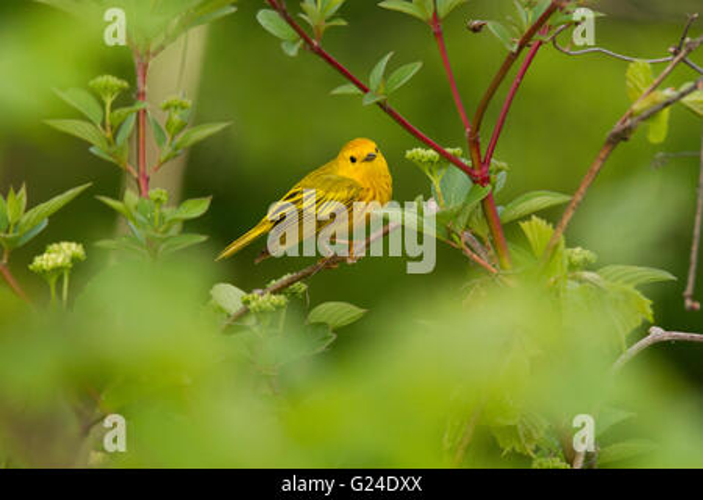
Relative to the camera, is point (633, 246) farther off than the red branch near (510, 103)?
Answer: No.
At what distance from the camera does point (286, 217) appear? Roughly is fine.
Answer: 41 inches.
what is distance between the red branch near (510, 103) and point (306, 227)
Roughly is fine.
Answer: 10 inches.
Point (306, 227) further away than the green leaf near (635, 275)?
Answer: Yes.
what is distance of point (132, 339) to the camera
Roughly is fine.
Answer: 24 inches.
